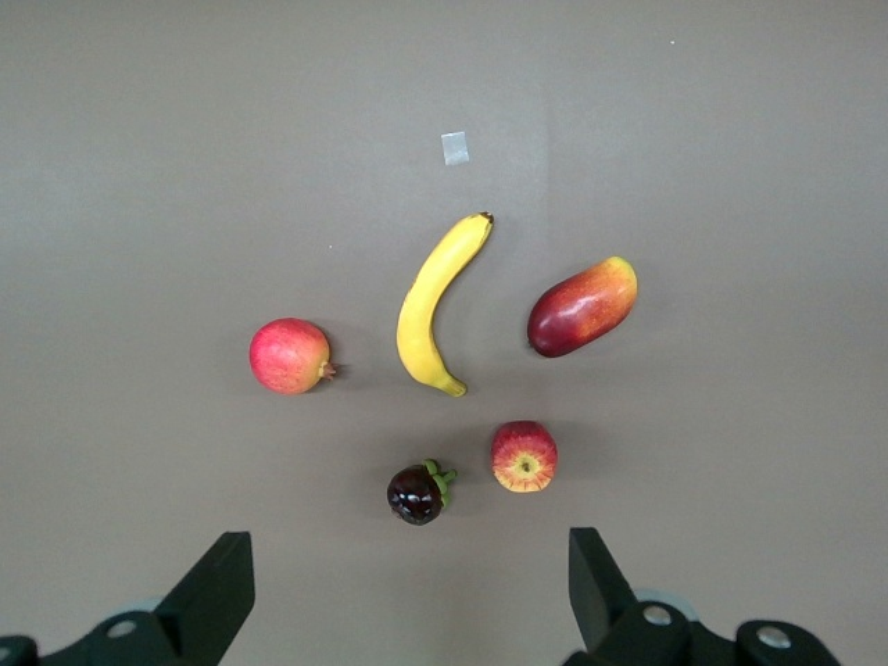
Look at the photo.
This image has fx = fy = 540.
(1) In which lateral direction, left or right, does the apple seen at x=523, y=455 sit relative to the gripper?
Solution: Right
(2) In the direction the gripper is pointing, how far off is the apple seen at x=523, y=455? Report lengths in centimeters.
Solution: Approximately 35.4 centimeters
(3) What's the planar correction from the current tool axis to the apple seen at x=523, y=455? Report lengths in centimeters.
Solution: Right: 8.3 centimeters, down: 8.3 centimeters
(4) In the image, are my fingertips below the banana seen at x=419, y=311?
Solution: Yes
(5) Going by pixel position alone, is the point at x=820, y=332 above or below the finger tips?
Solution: Above
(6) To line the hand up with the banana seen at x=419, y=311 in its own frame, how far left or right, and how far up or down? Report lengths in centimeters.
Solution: Left: 1.8 centimeters, up: 5.7 centimeters
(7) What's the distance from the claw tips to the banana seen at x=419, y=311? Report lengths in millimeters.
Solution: Approximately 376 millimeters
